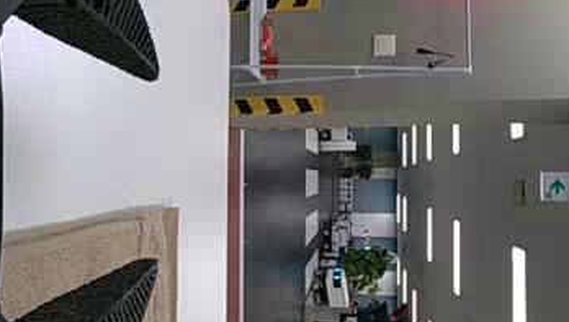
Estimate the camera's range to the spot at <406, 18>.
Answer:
2027 millimeters or so.
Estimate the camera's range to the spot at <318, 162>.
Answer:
8435 millimeters or so.
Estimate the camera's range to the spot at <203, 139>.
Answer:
500 millimeters or so.
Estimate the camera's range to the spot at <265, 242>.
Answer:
3971 millimeters or so.
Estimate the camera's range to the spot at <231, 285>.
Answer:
2925 millimeters or so.
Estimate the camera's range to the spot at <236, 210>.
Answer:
3010 millimeters or so.
